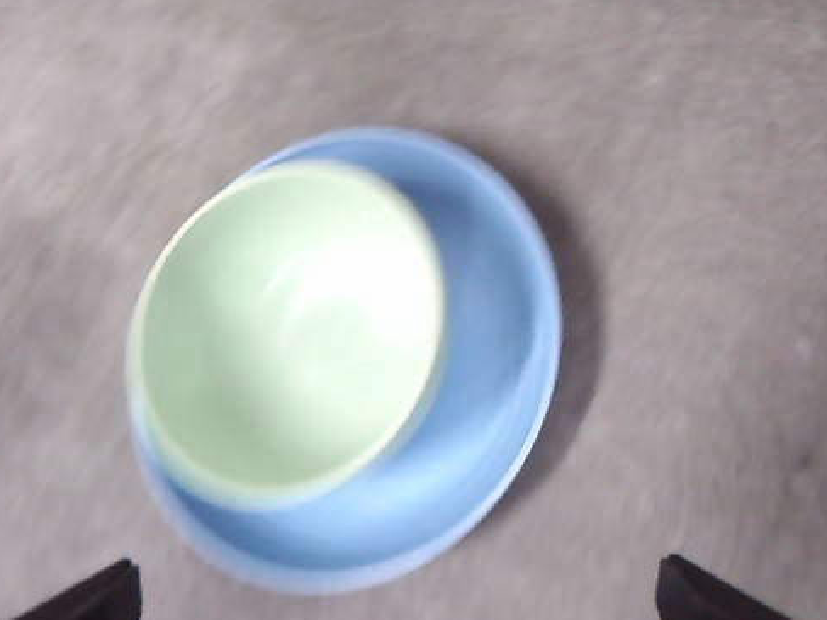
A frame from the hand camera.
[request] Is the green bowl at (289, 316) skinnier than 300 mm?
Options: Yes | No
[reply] Yes
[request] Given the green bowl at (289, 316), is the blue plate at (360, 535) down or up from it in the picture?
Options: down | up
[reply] down
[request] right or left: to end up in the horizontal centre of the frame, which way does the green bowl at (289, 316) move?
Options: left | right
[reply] right
